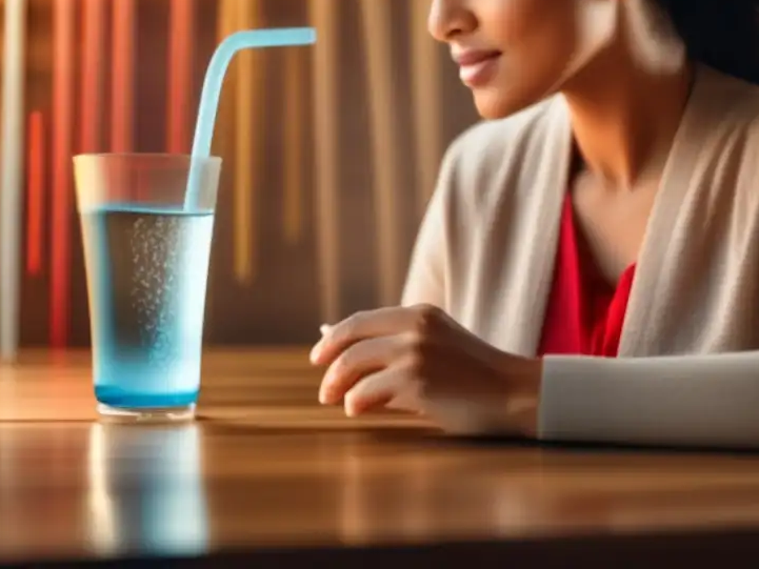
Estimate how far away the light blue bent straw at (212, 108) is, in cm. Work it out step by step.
Edge pixels: (312, 27), (184, 211)
Actual size ≈ 16.9 cm
Size in pixels = √((312 - 184)² + (211 - 27)²) = 224 px
Focal length ≈ 1300 px
Depth = focal length × actual size / size in pixels = 1300 × 16.9 / 224 = 98.1 cm
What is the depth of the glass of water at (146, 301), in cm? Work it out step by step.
Edge pixels: (146, 153), (136, 416)
Actual size ≈ 18.9 cm
Size in pixels = √((146 - 136)² + (416 - 153)²) = 263 px
Depth = focal length × actual size / size in pixels = 1300 × 18.9 / 263 = 93.4 cm
